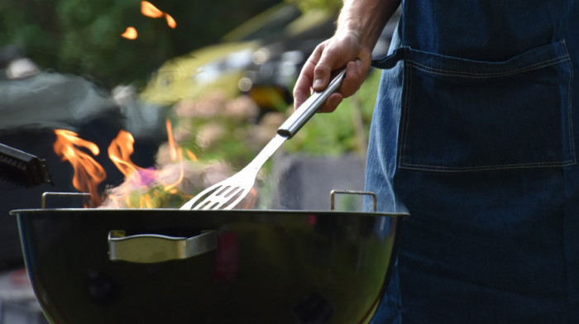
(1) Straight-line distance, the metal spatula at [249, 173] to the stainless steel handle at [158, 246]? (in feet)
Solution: 0.9
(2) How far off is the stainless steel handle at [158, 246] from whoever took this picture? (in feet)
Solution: 4.2
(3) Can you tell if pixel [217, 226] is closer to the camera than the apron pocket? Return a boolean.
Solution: true
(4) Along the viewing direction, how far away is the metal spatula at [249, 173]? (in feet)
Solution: 5.0
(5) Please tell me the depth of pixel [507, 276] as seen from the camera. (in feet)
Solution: 5.4
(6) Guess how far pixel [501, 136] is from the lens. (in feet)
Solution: 5.4
